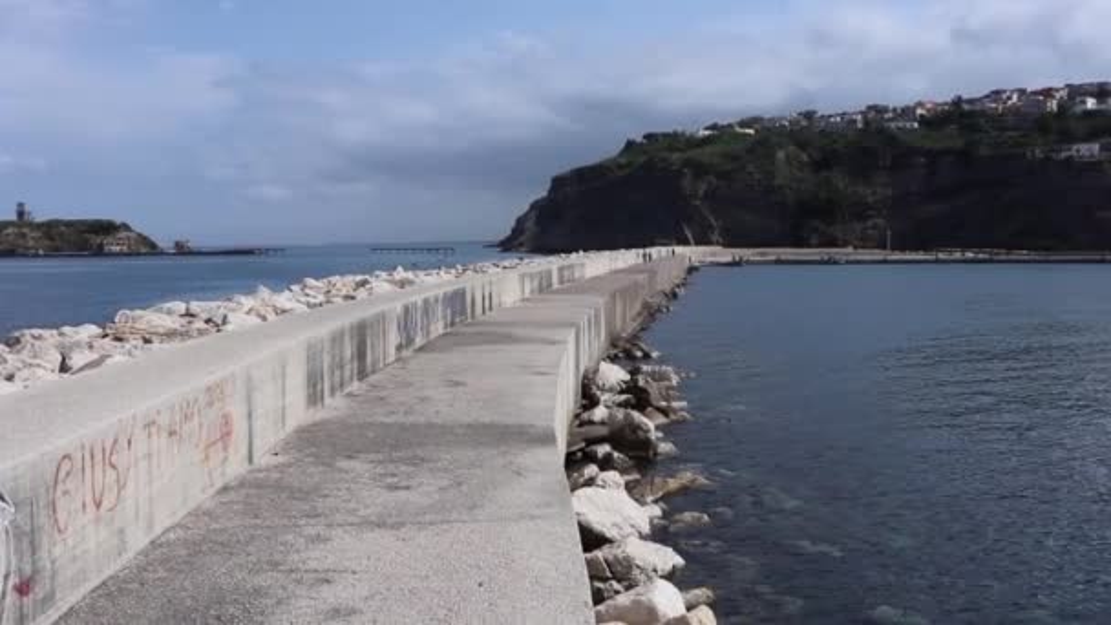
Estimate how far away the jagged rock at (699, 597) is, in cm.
824.2
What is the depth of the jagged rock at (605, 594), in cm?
742.2
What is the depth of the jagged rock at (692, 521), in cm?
1068.0
